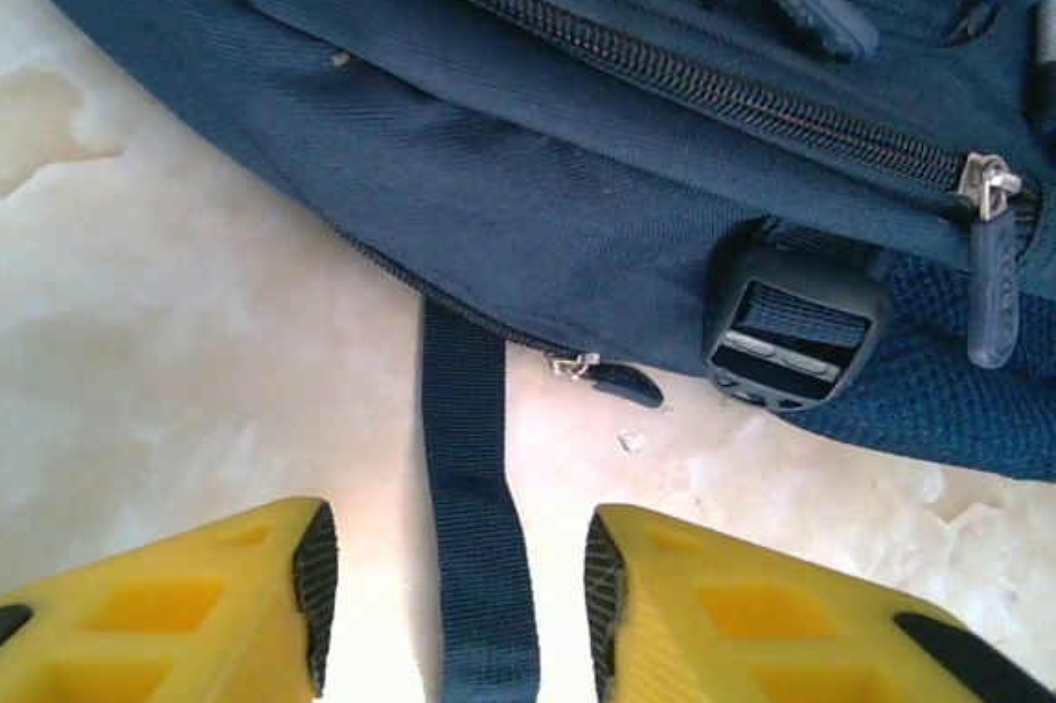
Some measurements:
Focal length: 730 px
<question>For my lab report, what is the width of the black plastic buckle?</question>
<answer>about 33 millimeters</answer>
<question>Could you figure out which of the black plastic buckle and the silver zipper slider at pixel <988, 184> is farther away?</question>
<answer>the black plastic buckle</answer>
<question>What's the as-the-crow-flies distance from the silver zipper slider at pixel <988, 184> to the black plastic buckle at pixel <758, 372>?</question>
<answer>about 57 millimeters</answer>
